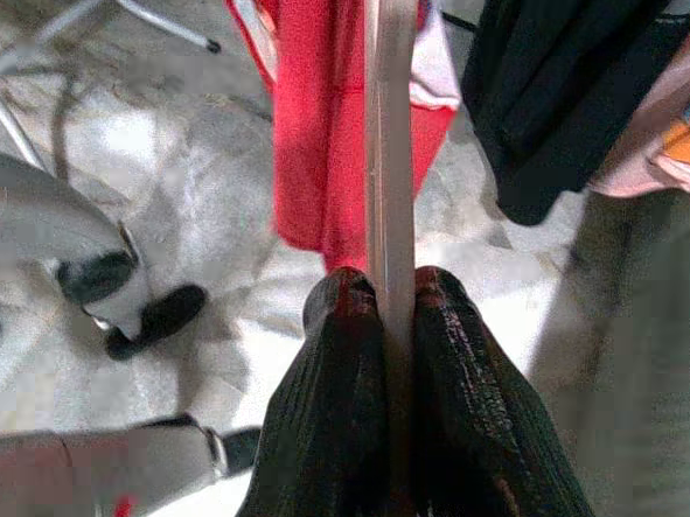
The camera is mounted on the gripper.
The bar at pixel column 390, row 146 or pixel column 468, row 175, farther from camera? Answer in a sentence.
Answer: Of the bar at pixel column 390, row 146 and pixel column 468, row 175, the more distant from the viewpoint is pixel column 468, row 175.
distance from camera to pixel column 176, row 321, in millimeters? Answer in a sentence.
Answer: The camera is separated from pixel column 176, row 321 by 834mm.
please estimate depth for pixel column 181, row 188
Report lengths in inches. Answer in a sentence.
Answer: The distance between the lens and pixel column 181, row 188 is 37.6in.
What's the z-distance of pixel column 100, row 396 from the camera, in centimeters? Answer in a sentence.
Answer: The z-distance from the camera to pixel column 100, row 396 is 80.6cm.
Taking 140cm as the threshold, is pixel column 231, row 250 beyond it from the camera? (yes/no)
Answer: No.
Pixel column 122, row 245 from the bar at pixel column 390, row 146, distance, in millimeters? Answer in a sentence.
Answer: In the real scene, pixel column 122, row 245 and the bar at pixel column 390, row 146 are separated by 572mm, point to point.
